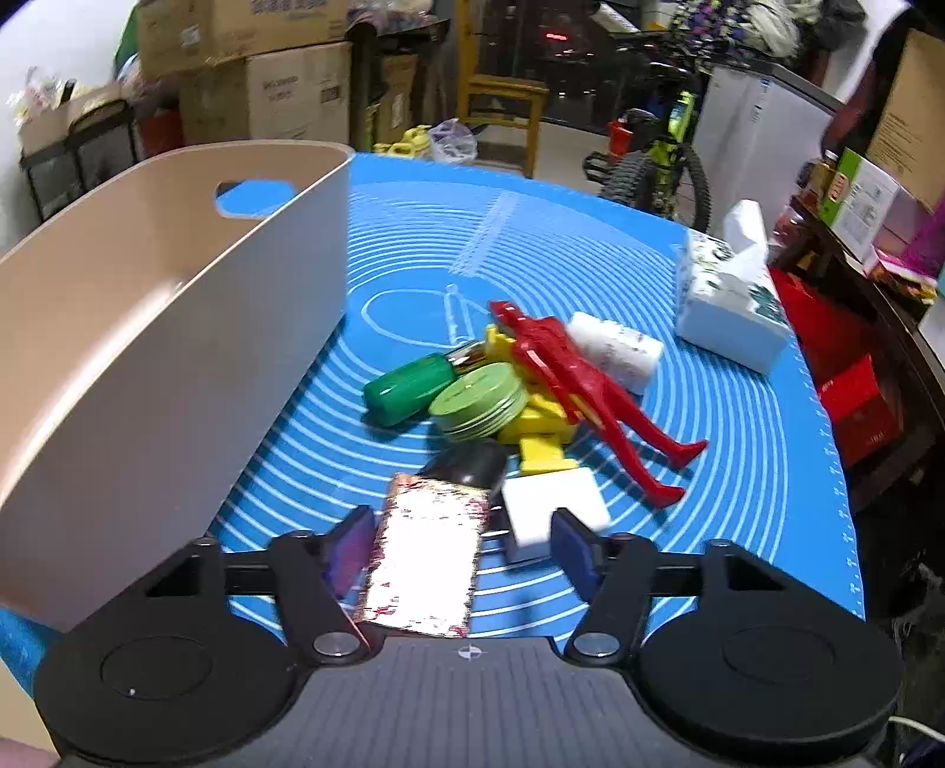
Going by the photo, to move the white printed bottle near (618, 349) to where the green capsule-shaped bottle near (411, 387) is, would you go right or left?
A: left
B: right
A

Seen in the photo, is the tissue pack positioned left or right of the green round tin near (479, 399)?
A: right
B: left
A

Taking the tissue pack as the fixed target, in which direction, right or left, must the shiny pink-and-silver bottle near (426, 556) travel within the frame?
A: right
B: left
A

In terms of the image's left and right, which way does the tissue pack go to reach the black cap near (473, 464)?
A: left
B: right
A

What 3D move in camera directions (left/right, up/down, forward/back) takes the green round tin near (479, 399) to the position of the yellow toy near (541, 426)?
A: 3.4 centimeters right / 1.4 centimeters down / 1.7 centimeters forward
B: 3.4 centimeters left / 1.4 centimeters down / 1.7 centimeters forward
A

The black cap near (473, 464) is where the tissue pack needs to go. Does it have to move closer to the camera or farther from the camera?
A: farther
B: closer
B

